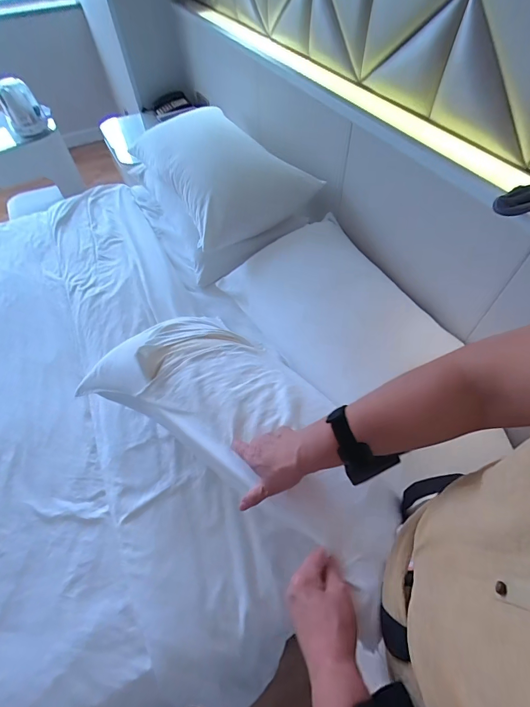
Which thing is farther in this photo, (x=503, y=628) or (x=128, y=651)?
(x=128, y=651)

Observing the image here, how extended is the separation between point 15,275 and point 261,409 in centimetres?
127.7

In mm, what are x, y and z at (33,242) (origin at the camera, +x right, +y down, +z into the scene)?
(-990, -476, 1458)

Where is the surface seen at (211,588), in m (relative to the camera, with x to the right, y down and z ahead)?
(-0.107, 0.475, 0.688)

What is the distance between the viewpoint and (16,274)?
4.395 ft

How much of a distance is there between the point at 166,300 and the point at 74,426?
495mm

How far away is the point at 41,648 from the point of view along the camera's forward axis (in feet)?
2.19

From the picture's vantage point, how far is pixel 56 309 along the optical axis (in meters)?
1.20

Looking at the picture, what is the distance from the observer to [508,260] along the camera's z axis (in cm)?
71.9

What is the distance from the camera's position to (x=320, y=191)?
123.0 cm

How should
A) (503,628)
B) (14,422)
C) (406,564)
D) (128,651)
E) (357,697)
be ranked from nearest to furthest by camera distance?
(503,628) < (357,697) < (406,564) < (128,651) < (14,422)

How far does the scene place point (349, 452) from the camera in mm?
401

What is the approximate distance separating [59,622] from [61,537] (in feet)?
0.53

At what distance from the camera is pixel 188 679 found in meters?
0.63

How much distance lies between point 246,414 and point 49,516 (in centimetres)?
58.8

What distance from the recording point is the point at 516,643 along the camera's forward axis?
0.633ft

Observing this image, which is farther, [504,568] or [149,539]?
[149,539]

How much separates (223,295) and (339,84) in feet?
2.68

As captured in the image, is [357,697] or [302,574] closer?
[357,697]

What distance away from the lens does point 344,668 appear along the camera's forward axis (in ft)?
1.02

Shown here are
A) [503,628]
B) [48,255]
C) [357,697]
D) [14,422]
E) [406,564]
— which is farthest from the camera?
[48,255]

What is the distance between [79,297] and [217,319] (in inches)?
19.95

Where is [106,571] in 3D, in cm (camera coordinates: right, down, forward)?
(-34.3, 47.3, 73.9)
